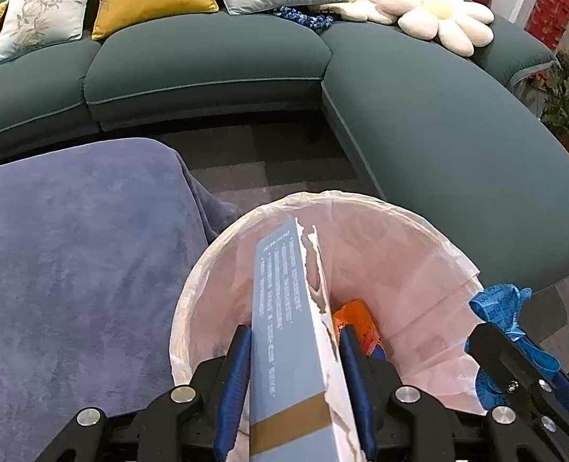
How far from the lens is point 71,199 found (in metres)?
0.351

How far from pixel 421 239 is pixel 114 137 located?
95.0cm

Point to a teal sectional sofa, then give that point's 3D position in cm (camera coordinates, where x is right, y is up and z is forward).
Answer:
(451, 137), at (35.5, 20.4, 60.9)

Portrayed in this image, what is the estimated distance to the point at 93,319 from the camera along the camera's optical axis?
0.266 meters

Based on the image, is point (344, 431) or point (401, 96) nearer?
point (344, 431)

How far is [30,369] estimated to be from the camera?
0.725 ft

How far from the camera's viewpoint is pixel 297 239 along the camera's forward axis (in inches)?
5.90

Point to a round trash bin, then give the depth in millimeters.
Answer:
(404,270), 299 millimeters

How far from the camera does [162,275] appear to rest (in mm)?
305

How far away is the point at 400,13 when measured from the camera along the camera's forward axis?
3.358ft

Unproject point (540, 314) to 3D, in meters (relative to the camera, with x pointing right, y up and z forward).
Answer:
(0.891, -0.280, 0.844)

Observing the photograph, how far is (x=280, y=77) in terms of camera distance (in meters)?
0.836

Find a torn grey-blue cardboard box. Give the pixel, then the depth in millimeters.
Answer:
[293, 370], 91 millimeters

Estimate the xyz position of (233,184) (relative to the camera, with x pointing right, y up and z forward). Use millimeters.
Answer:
(-159, 145, 994)

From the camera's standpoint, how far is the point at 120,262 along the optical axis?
307mm

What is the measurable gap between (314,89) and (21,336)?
907mm

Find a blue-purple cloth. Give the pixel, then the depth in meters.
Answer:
(18,274), 0.277 meters

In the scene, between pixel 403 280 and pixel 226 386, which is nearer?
pixel 226 386

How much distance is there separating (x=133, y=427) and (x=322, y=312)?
0.072 metres

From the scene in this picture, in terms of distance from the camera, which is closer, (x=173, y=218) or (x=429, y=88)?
(x=173, y=218)

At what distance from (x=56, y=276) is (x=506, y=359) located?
0.383 m

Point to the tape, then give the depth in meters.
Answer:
(502, 307), 0.126 meters
